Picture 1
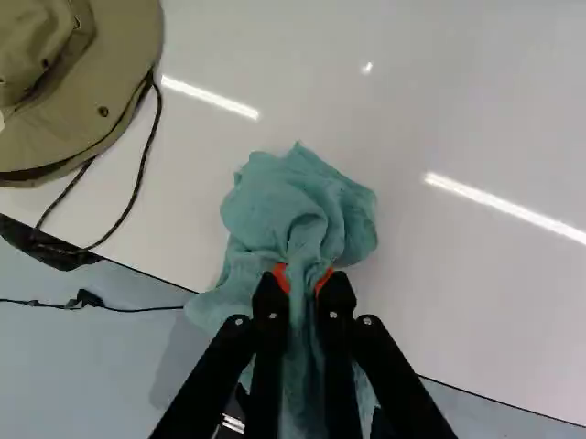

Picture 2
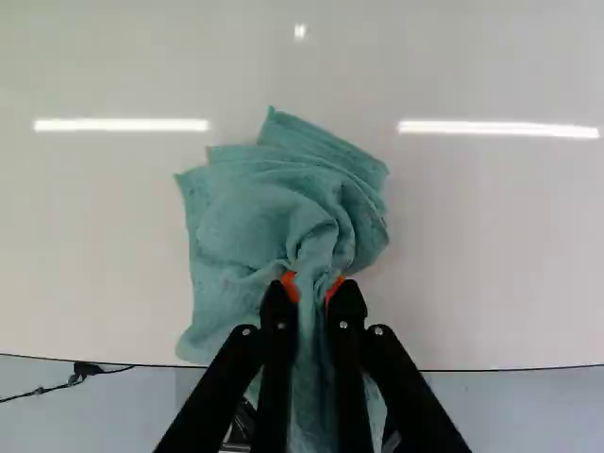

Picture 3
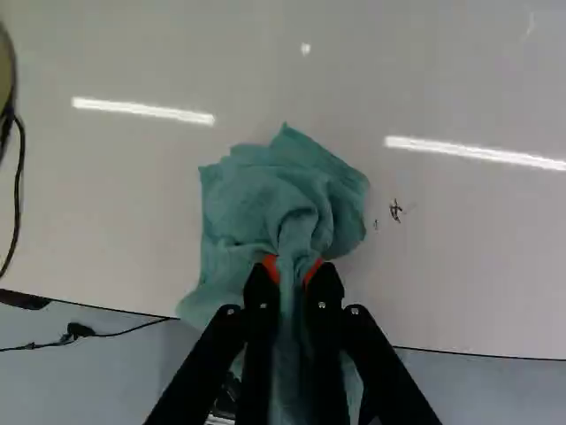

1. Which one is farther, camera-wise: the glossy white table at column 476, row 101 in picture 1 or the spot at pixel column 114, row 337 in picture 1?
The more distant is the spot at pixel column 114, row 337 in picture 1.
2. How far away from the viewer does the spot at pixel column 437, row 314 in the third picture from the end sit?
Somewhere near 24.4 centimeters.
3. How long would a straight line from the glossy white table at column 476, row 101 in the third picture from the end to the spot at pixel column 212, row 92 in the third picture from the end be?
It's about 31.5 centimeters.
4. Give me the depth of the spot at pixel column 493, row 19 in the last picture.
Approximately 23.2 centimeters.
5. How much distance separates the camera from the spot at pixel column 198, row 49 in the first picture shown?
Depth: 26.6 centimeters.
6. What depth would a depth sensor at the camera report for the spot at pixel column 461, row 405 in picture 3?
Roughly 90.4 centimeters.
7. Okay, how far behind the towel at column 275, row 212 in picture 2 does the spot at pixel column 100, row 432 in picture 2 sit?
About 89.4 centimeters.
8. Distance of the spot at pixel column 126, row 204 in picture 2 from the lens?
The camera is 21.4 centimeters from the spot at pixel column 126, row 204 in picture 2.
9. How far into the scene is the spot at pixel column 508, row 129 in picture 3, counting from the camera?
It's 22.8 centimeters away.
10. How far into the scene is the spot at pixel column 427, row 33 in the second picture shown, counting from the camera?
About 20.1 centimeters.
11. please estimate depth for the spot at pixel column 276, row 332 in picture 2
10.9 centimeters, roughly.
